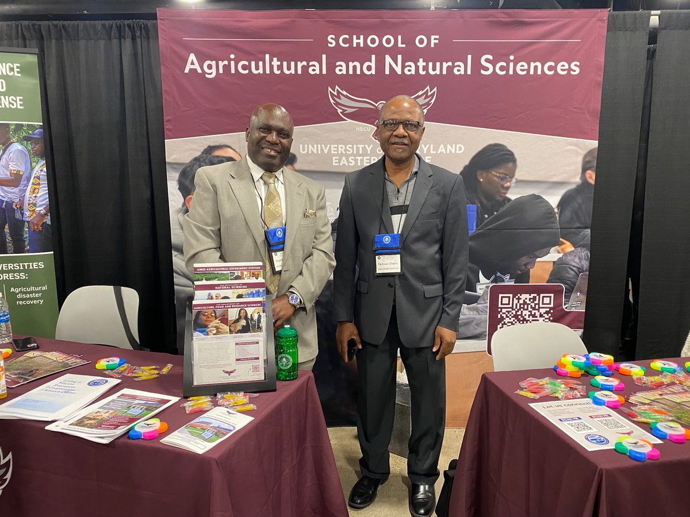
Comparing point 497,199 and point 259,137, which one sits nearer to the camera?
point 259,137

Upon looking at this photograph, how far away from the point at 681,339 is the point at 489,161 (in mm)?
1793

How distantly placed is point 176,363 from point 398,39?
2140 mm

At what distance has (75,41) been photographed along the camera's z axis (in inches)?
119

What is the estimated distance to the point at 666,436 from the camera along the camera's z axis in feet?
4.54

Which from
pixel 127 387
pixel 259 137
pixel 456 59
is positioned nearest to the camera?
pixel 127 387

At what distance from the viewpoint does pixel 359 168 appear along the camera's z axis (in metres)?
2.96

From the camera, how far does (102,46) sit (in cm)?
303

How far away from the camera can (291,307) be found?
196 cm

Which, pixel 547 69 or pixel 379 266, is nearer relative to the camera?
pixel 379 266

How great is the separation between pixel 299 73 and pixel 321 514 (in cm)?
228

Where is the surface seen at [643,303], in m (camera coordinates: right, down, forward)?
(1.97, 0.30, 3.21)

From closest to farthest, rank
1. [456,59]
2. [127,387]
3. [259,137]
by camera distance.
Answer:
[127,387]
[259,137]
[456,59]

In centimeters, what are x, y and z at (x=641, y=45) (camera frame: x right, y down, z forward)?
(178, -128, 292)

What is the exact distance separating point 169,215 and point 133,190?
0.37 m

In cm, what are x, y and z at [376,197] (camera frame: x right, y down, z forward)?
(14, -27, 214)

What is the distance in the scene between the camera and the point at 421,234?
2111 mm

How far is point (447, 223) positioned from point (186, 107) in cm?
169

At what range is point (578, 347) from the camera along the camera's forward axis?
6.98 feet

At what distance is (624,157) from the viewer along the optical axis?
3.06 metres

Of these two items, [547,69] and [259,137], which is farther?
[547,69]

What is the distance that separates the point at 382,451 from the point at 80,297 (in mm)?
1720

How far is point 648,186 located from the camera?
10.2 ft
